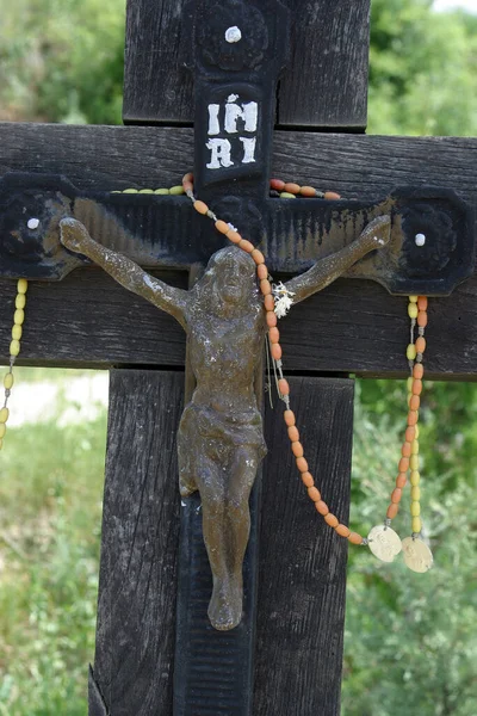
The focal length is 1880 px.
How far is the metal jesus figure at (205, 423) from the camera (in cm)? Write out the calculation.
Edge pixels: (225, 246), (223, 629)
Real size ≈ 22.8 cm
Size in pixels = √((225 - 223)² + (629 - 246)²) = 383 px
Depth = focal length × real size / size in pixels = 1880 × 22.8 / 383 = 111.9 cm
